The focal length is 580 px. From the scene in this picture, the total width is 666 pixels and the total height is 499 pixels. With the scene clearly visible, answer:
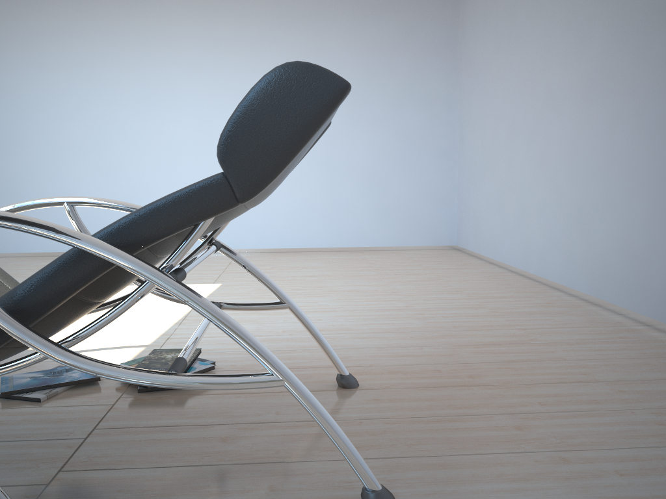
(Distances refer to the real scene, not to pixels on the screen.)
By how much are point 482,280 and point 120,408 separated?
2.94m

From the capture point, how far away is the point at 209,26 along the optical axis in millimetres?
5750

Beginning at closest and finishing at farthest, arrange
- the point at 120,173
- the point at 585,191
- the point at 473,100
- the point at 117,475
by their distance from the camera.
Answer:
the point at 117,475, the point at 585,191, the point at 473,100, the point at 120,173

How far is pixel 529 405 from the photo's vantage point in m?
1.82

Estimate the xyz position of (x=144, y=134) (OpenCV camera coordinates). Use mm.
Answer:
(-1902, -1160, 5827)

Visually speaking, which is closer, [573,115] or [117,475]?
[117,475]

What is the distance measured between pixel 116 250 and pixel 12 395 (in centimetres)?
110

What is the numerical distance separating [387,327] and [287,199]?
3.38 m

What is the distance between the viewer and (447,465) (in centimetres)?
144

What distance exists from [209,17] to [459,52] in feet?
8.39

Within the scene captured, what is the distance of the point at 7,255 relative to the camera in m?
5.87

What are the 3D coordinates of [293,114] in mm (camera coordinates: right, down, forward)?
(-80, -274, 1167)

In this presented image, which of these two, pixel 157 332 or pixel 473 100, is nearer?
pixel 157 332

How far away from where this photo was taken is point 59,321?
4.54ft

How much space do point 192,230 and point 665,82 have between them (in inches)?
96.0

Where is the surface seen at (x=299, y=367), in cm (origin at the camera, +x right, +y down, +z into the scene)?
(-13, 46, 222)

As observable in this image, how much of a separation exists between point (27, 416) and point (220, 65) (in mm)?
4670

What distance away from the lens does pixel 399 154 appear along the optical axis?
602 centimetres

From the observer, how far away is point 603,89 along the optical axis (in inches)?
125

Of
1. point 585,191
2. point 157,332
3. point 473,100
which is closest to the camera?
point 157,332

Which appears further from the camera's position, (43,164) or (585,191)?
(43,164)

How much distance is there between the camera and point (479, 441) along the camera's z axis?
1571 mm

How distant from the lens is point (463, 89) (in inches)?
229
